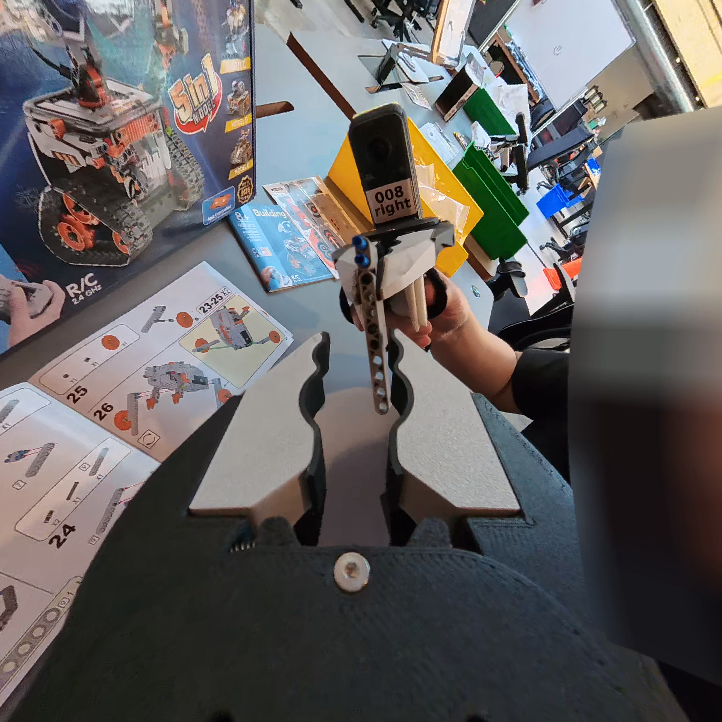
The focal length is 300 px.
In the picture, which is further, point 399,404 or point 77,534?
point 77,534

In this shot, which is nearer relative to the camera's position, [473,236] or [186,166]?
[186,166]

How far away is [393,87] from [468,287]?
2.404 feet

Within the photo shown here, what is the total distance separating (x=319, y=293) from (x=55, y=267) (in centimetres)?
26.4

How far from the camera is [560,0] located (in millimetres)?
2491

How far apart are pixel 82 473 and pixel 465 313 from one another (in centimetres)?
33.1

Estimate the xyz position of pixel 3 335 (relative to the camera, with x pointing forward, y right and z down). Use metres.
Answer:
(0.193, -0.228, -0.016)

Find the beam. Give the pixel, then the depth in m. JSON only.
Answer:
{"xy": [373, 343], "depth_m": 0.153}

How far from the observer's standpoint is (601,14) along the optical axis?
244.5 cm

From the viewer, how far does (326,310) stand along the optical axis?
417 mm

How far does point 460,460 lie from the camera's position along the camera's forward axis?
0.073 metres

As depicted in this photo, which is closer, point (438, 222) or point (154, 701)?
point (154, 701)

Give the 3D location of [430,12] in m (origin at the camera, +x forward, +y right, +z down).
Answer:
(3.928, 0.900, -4.518)

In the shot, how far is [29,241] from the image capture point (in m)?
0.184

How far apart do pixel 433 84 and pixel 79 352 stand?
1596mm

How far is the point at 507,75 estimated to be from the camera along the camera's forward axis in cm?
308.8

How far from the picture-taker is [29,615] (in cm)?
17.5

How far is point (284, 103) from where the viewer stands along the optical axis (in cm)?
54.3
